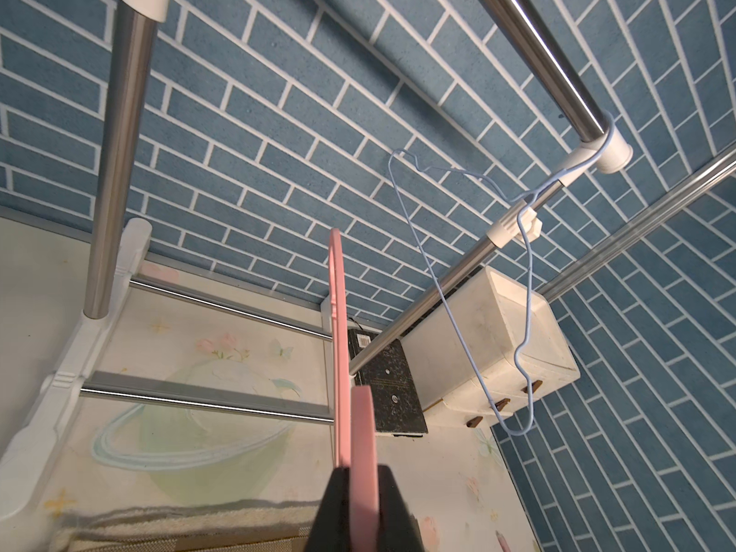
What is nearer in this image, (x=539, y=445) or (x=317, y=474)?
(x=317, y=474)

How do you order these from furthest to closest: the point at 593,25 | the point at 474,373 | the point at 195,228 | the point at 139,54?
the point at 474,373 → the point at 195,228 → the point at 593,25 → the point at 139,54

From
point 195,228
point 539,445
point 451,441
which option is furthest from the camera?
point 539,445

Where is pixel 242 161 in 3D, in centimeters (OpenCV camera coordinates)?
(-18.7, -15.7, 46.2)

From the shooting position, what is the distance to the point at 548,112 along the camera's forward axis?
0.50m

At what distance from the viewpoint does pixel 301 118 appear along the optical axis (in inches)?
17.32

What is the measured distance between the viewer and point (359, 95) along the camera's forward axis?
43.8cm

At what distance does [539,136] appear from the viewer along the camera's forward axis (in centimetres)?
52.8

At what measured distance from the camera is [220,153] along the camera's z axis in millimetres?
450

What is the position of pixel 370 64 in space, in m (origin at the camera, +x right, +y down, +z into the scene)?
(0.002, -0.254, 0.416)

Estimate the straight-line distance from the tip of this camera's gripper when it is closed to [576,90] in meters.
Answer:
0.32

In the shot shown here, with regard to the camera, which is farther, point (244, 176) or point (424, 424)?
point (424, 424)

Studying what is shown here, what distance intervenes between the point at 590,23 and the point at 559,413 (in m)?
0.71

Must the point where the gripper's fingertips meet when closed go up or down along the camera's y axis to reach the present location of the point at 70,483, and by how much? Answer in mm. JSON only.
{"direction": "down", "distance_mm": 140}

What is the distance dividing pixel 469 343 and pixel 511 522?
1.267 feet

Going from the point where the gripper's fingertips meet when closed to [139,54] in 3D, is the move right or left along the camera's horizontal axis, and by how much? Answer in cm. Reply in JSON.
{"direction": "left", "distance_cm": 14.9}

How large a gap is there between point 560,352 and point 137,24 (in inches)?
32.00

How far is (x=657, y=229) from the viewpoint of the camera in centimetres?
68.8

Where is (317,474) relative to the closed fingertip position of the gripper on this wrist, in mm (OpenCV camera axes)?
(-75, 225, 358)

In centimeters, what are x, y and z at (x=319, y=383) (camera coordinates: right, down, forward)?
(-9.0, 18.5, 55.2)

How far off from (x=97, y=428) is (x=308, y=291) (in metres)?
0.40

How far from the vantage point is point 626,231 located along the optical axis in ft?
2.34

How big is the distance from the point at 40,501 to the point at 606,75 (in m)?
0.83

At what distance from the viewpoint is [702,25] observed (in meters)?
0.45

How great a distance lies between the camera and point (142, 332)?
426 mm

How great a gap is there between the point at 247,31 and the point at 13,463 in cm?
46.3
